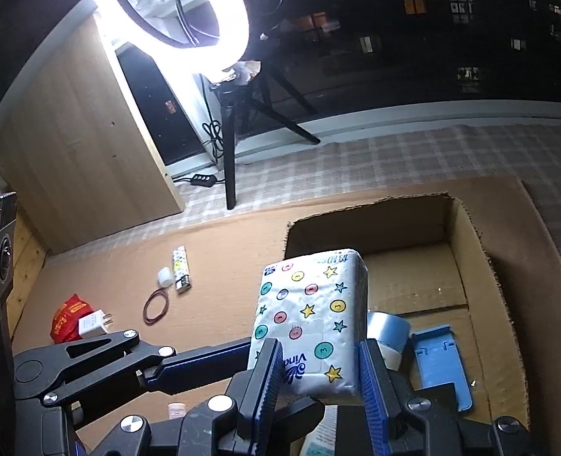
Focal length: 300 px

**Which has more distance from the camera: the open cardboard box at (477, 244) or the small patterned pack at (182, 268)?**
the small patterned pack

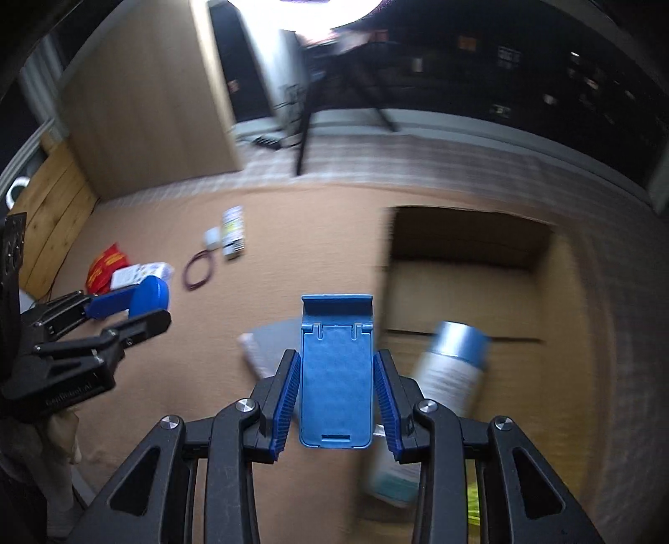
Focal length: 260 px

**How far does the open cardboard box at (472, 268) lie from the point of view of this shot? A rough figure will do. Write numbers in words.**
twenty-two centimetres

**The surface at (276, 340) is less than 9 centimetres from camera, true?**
no

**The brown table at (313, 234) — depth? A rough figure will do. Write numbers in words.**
twenty-eight centimetres

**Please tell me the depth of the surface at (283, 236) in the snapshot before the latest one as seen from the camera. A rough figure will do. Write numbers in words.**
thirty-eight centimetres

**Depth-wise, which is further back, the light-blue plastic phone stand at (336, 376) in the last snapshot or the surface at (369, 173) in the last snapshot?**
the surface at (369, 173) in the last snapshot

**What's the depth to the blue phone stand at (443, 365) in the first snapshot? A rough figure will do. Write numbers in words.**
twenty centimetres

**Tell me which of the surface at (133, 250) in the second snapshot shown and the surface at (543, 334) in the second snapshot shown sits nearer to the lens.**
the surface at (543, 334) in the second snapshot shown

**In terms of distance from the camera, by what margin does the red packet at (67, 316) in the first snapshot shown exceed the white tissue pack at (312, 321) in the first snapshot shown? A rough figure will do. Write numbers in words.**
twenty-eight centimetres

